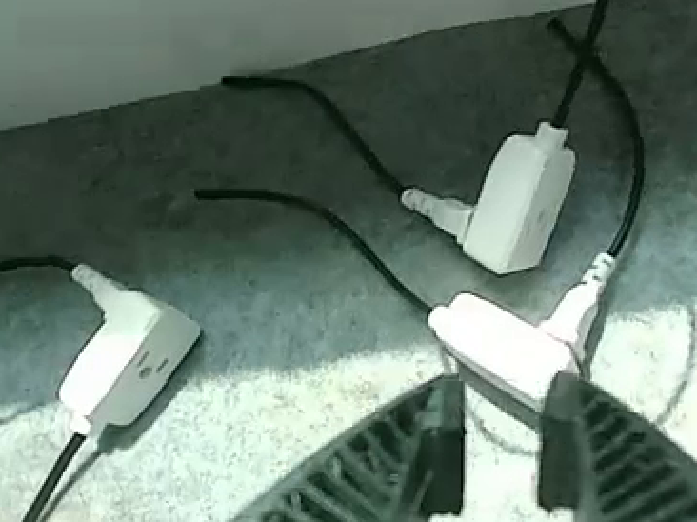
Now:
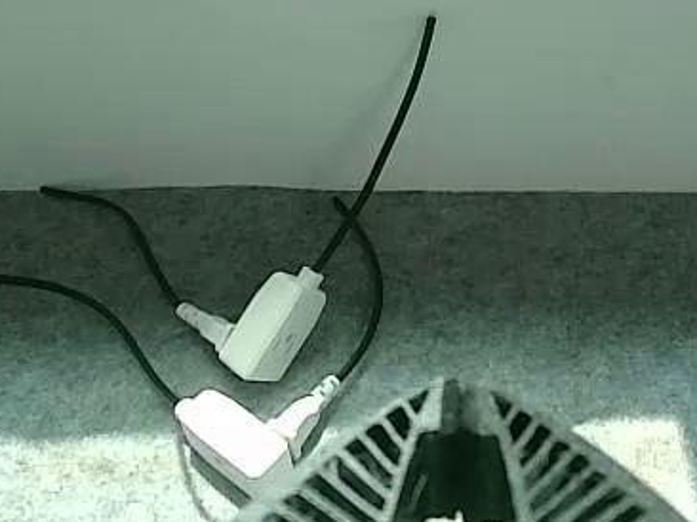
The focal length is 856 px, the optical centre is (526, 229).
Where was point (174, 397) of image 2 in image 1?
[424, 304]
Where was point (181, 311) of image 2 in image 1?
[407, 199]
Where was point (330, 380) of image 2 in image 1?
[602, 259]
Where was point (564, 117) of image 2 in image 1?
out of view
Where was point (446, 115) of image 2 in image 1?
out of view
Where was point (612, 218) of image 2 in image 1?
out of view
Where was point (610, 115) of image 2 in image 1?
out of view
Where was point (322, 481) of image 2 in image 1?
on the gripper
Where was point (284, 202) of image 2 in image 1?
[493, 40]
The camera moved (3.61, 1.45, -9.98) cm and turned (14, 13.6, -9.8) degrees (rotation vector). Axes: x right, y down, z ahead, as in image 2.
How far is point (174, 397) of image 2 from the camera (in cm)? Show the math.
In image 1: (424, 304)
Lens distortion: small
Without the rotation = (424, 304) rotated by (-14, -13.6, 9.8) degrees = (164, 496)
Shift in y = 496 - 397 = 99 px
Pixels from centre = 496 - 229 = 267 px
Depth = (focal length · move down - pixels from centre · move ahead) / shift = (856 · 1.45 - 267 · (-9.98)) / 99 = (1241.2 - (-2664.66)) / 99 = 3905.86 / 99 = 39.5 cm
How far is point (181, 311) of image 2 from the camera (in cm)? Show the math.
In image 1: (407, 199)
Lens distortion: small
Without the rotation = (407, 199) rotated by (-14, -13.6, 9.8) degrees = (173, 375)
Shift in y = 375 - 311 = 64 px
Pixels from centre = 375 - 229 = 146 px
Depth = (focal length · move down - pixels from centre · move ahead) / shift = (856 · 1.45 - 146 · (-9.98)) / 64 = (1241.2 - (-1457.08)) / 64 = 2698.28 / 64 = 42.2 cm
